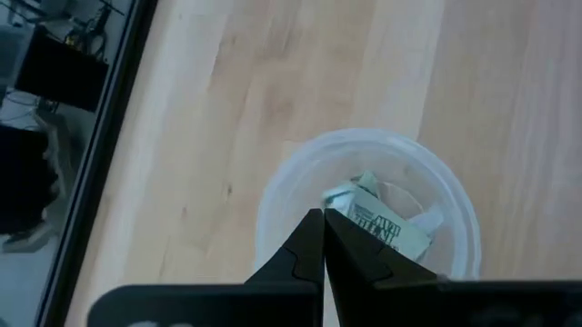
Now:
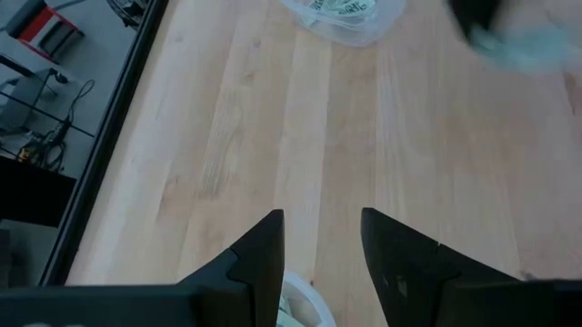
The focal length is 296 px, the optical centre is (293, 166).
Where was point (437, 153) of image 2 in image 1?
out of view
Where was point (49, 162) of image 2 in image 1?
[93, 52]
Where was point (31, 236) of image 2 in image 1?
[84, 124]
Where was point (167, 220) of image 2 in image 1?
[223, 86]
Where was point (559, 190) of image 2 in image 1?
out of view
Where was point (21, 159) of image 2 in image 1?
[67, 44]
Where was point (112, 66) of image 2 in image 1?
out of view
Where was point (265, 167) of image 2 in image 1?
[354, 21]
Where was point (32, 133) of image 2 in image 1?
[74, 20]
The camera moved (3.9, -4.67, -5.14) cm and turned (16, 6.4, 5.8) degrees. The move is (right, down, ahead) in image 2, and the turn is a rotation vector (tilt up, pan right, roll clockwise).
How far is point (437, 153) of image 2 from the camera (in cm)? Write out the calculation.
Same point in image 1: out of view, so can't triangulate
Estimated depth ~ 23.5 cm
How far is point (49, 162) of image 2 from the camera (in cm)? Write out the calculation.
Same point in image 1: (93, 52)
Lens distortion: small
With the camera's turn undone = (93, 52) rotated by (-16, -6.4, -5.8) degrees = (48, 157)
Shift in y = 157 - 162 = -5 px, too small to triangulate
Estimated depth ~ 207.6 cm
